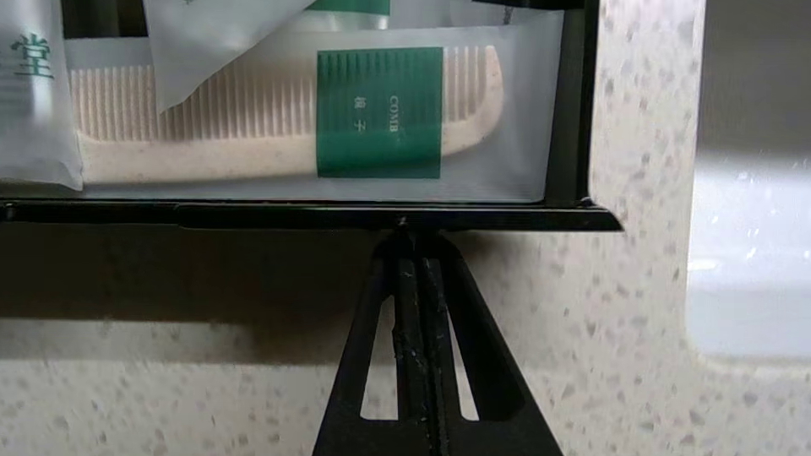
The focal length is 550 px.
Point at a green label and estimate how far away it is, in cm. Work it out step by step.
Position in the image: (381, 84)
Edges: (380, 49), (380, 177)
Apparent size = 177 − 49 = 128 px
Real size ≈ 2.7 cm
Depth = focal length × real size ÷ apparent size = 550 × 2.7 ÷ 128 = 11.6 cm
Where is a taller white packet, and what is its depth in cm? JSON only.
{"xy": [216, 6], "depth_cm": 11.1}
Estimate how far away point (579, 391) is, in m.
0.161
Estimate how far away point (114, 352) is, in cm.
16.2
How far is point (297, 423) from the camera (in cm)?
16.4
